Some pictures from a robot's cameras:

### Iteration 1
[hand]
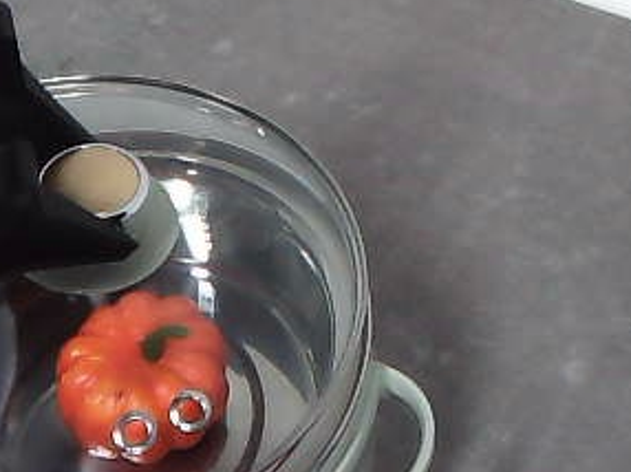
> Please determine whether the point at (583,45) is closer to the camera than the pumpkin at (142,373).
nope
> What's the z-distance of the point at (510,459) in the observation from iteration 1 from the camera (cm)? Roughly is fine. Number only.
56

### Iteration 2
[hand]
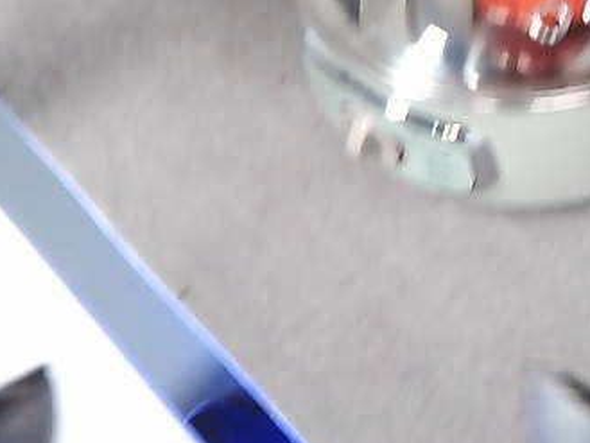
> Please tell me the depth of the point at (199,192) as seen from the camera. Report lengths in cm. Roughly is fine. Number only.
52

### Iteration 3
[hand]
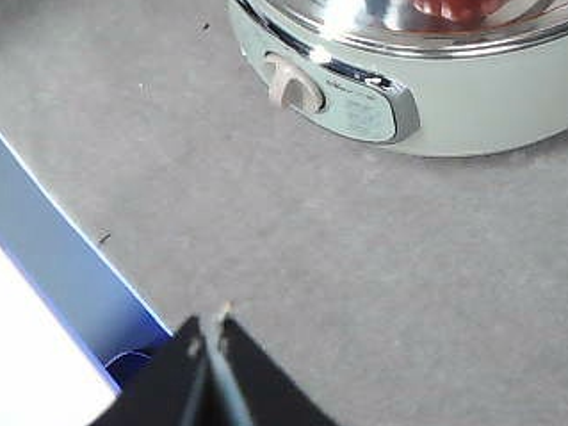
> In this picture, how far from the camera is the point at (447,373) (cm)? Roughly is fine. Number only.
44
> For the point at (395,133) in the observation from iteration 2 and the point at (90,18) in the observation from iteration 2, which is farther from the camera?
point at (90,18) in the observation from iteration 2
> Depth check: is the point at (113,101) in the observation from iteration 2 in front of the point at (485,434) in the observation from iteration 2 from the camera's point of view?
nope
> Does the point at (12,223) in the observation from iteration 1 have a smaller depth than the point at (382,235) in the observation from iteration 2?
yep
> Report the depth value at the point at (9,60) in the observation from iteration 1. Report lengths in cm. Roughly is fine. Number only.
40
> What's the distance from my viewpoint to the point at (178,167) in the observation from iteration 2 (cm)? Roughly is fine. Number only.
53
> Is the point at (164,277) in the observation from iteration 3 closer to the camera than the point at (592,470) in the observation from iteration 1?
yep
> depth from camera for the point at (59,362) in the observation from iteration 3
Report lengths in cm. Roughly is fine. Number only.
47
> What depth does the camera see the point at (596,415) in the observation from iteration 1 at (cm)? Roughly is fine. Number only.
58
